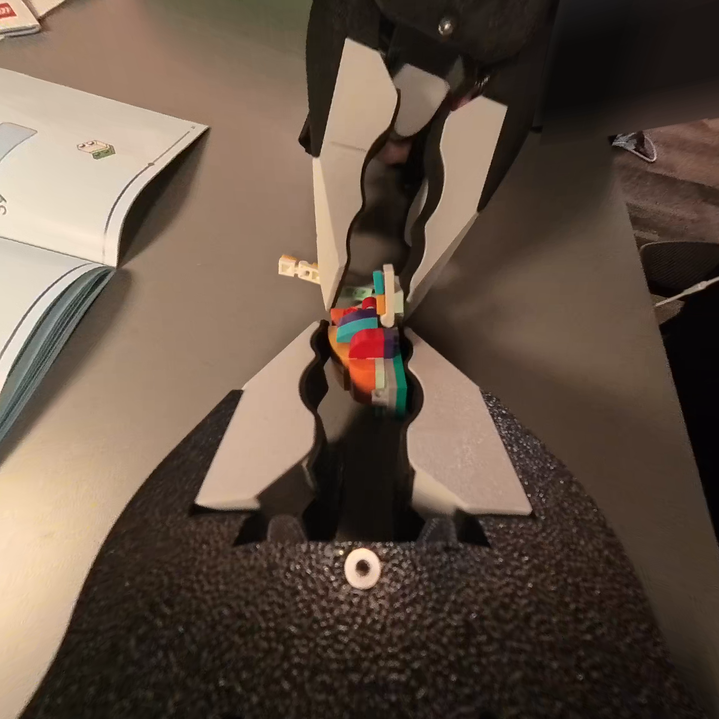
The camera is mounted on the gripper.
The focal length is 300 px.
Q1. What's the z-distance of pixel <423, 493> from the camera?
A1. around 6.9 cm

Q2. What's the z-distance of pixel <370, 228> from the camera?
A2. around 19.2 cm

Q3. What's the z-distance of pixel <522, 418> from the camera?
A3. around 15.9 cm

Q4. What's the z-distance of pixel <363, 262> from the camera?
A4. around 18.2 cm

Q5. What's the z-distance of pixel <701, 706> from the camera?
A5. around 12.3 cm

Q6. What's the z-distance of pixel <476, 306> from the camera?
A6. around 18.2 cm

